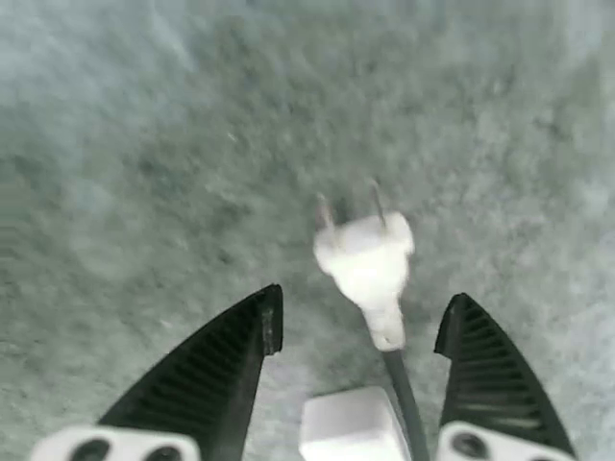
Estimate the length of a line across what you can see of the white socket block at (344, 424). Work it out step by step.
Actual size: about 3.2 cm
Edges: (302, 424), (399, 424)
Size in the image = 399 - 302 = 97 px
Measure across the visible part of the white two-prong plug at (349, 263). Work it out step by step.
Actual size: about 2.4 cm
Edges: (317, 261), (408, 269)
Size in the image = sqrt((408 - 317)^2 + (269 - 261)^2) = 91 px
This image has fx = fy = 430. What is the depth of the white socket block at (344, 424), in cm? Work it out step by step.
Distance from the camera = focal length * actual size / size in the image = 430 * 3.2 / 97 = 14.2 cm
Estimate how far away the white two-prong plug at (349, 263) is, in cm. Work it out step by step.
Distance from the camera = focal length * actual size / size in the image = 430 * 2.4 / 91 = 11.3 cm
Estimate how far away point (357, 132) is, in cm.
10.5
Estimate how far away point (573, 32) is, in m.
0.093
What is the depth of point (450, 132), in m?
0.104
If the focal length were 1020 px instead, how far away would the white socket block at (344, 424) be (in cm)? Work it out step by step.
Distance from the camera = focal length * actual size / size in the image = 1020 * 3.2 / 97 = 33.6 cm
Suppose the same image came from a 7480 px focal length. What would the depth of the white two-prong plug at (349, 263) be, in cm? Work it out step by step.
Distance from the camera = focal length * actual size / size in the image = 7480 * 2.4 / 91 = 197.3 cm
